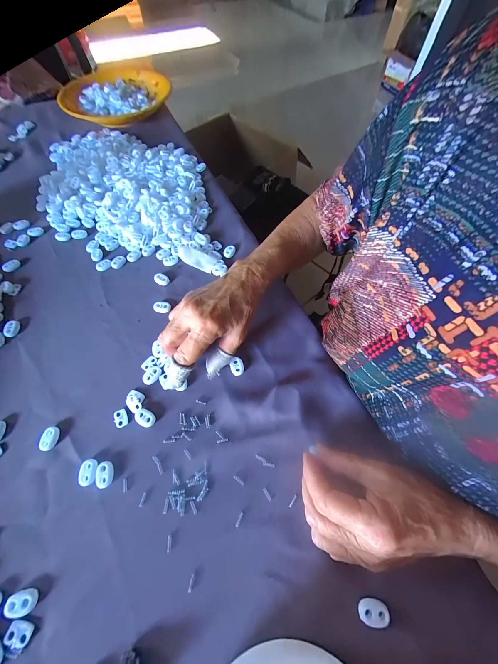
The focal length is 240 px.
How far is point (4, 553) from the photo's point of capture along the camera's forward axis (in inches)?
8.20

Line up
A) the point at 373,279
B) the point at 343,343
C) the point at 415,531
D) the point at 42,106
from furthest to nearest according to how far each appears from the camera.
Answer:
the point at 42,106
the point at 343,343
the point at 373,279
the point at 415,531

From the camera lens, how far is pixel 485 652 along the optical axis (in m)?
0.178

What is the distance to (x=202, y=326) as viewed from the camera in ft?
0.724

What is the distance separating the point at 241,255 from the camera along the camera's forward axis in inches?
14.75

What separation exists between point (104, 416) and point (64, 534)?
10.1 cm

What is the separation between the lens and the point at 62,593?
0.647 ft

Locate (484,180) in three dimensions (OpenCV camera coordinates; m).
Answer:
(0.141, -0.091, 0.145)

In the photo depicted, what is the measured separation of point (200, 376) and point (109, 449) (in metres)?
0.114

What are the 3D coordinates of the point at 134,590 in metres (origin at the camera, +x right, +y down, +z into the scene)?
(-0.093, 0.211, 0.196)

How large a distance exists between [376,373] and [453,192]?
0.471 ft

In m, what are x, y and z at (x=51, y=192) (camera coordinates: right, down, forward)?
(-0.338, -0.239, 0.413)

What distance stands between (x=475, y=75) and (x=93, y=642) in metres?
0.451

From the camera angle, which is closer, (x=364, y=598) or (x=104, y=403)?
(x=364, y=598)

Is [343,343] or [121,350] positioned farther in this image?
[121,350]

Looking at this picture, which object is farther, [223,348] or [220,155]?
[220,155]

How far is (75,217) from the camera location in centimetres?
39.5

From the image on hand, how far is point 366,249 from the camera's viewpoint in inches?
9.12

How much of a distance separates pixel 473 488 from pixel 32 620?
1.167 feet

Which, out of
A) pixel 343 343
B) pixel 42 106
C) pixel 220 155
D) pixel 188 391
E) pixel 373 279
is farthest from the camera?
pixel 220 155

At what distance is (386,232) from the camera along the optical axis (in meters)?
0.210

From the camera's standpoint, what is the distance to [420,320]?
0.569ft

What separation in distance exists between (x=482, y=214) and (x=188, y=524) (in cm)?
32.4
